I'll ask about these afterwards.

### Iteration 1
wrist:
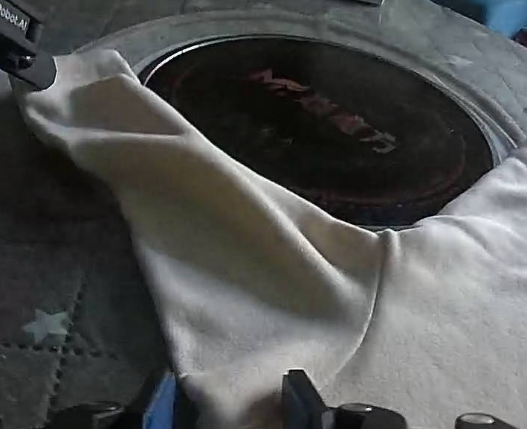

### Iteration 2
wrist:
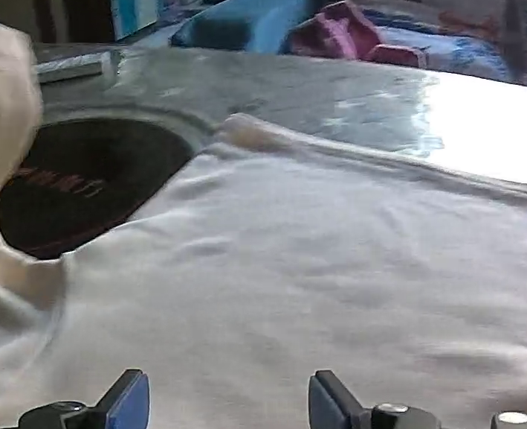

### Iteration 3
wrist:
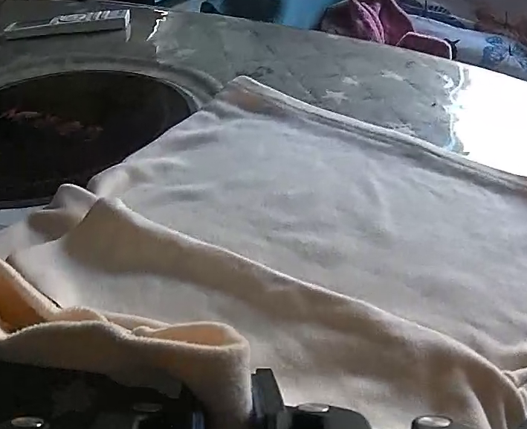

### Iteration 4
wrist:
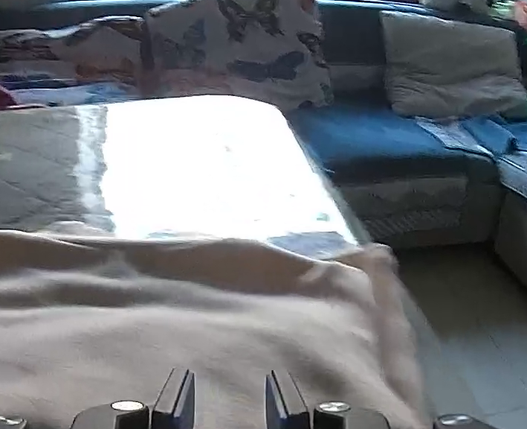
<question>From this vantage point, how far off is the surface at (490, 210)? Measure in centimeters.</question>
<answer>about 160.5 centimeters</answer>
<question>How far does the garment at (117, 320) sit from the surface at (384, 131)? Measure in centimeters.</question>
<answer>about 158.4 centimeters</answer>
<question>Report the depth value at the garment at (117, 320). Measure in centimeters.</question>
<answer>about 22.6 centimeters</answer>
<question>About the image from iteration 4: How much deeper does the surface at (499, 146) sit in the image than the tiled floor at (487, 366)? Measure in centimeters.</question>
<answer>about 37.7 centimeters</answer>
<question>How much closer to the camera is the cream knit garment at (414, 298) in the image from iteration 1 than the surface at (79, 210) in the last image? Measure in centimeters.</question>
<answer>15.8 centimeters</answer>
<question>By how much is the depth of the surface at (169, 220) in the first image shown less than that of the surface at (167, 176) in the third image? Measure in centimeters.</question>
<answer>12.0 centimeters</answer>
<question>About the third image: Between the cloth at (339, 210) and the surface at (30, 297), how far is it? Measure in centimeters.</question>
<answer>about 19.2 centimeters</answer>
